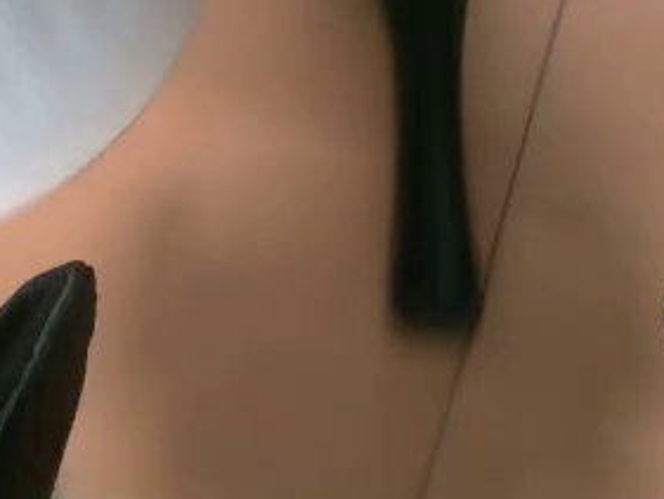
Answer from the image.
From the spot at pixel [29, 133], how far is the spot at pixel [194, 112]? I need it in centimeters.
4.4 centimeters
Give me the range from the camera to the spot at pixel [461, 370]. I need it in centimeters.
19.4 centimeters
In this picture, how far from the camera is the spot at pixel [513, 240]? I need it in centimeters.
20.9 centimeters
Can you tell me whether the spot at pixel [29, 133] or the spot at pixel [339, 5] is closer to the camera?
The spot at pixel [29, 133]
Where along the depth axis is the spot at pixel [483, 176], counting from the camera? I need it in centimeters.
21.7 centimeters
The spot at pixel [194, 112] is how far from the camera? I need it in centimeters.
21.7 centimeters
